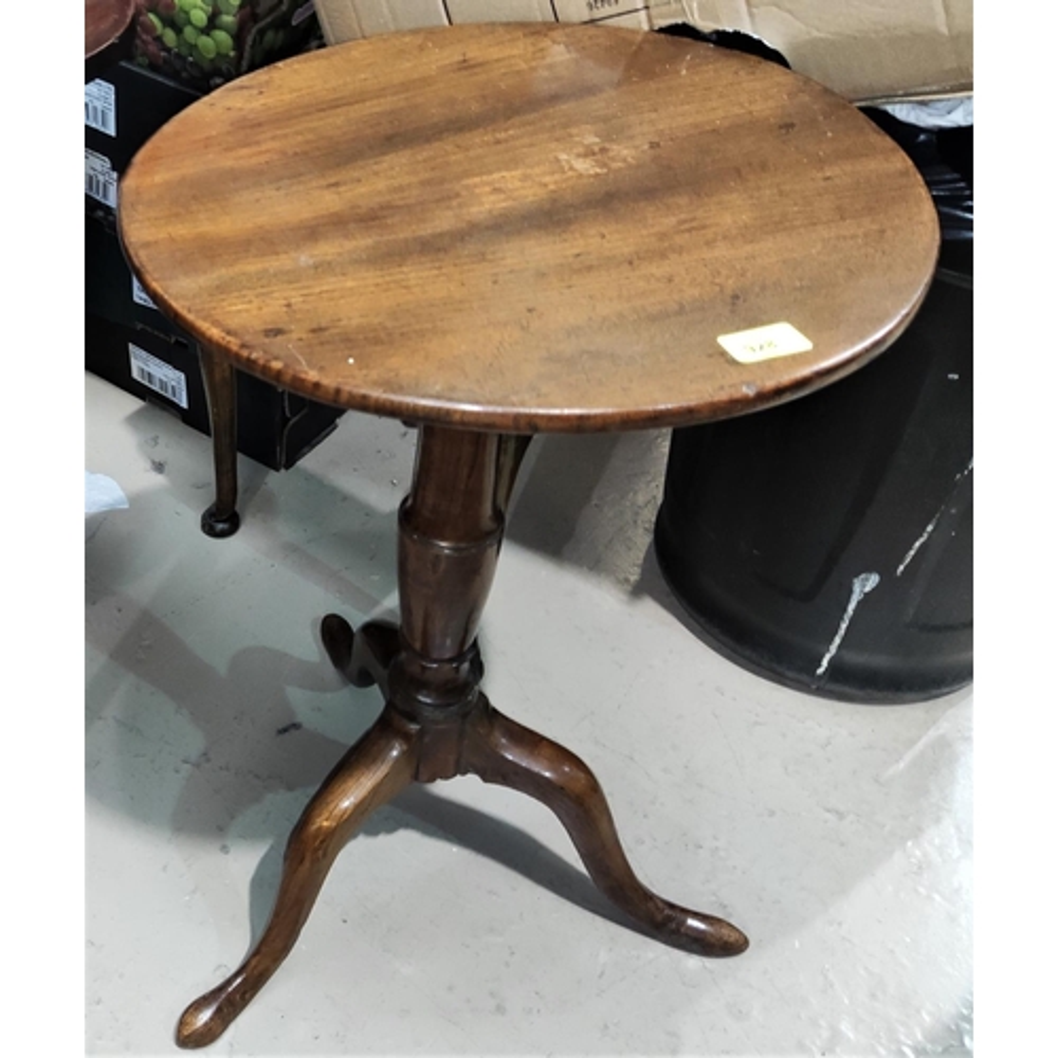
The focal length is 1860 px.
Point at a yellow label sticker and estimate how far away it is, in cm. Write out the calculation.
Location: (764, 343)
Endpoints: (722, 345), (807, 339)
Apparent size = sqrt((807 - 722)^2 + (345 - 339)^2) = 85 px
Physical size ≈ 4.9 cm
Distance = focal length * physical size / apparent size = 1860 * 4.9 / 85 = 107.2 cm
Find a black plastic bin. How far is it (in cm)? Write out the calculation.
Location: (849, 498)
Endpoints: (786, 684), (972, 130)
Apparent size = sqrt((972 - 786)^2 + (684 - 130)^2) = 584 px
Physical size ≈ 47.2 cm
Distance = focal length * physical size / apparent size = 1860 * 47.2 / 584 = 150.3 cm
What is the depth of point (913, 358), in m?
1.379
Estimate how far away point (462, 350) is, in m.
1.052
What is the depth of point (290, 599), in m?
1.615
